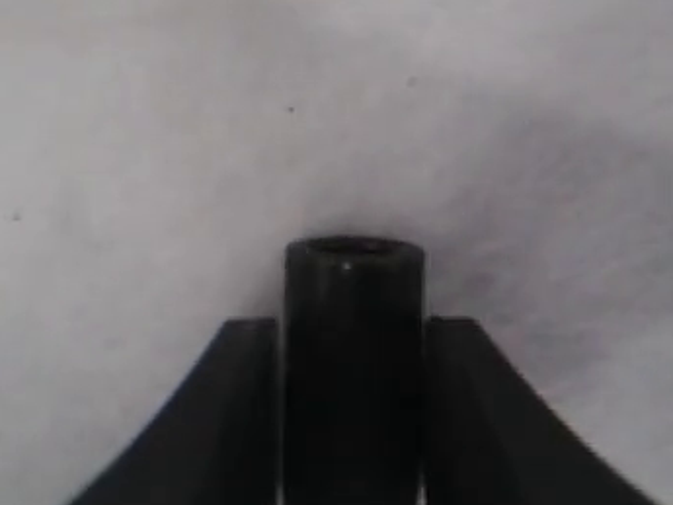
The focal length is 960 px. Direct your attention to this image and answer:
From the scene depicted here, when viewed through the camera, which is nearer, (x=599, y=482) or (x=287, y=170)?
(x=599, y=482)

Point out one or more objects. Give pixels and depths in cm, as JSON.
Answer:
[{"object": "black cylindrical sleeve", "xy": [354, 390], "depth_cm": 11.2}]

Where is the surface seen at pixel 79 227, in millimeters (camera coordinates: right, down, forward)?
(-33, -3, 123)

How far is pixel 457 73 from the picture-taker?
0.124m

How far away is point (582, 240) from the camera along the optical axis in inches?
5.10

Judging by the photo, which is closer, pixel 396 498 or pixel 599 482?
pixel 599 482

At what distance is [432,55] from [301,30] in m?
0.017

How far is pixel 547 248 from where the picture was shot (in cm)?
12.9

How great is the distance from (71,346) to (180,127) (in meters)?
0.031

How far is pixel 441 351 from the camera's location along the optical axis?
0.107 m

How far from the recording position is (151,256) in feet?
0.410

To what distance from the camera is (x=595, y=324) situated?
13.2 cm

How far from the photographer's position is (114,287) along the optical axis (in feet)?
0.411

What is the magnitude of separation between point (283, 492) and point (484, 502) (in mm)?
39

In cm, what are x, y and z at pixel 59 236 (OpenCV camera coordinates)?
(-3.5, -0.2, 12.3)

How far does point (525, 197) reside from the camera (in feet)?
0.419
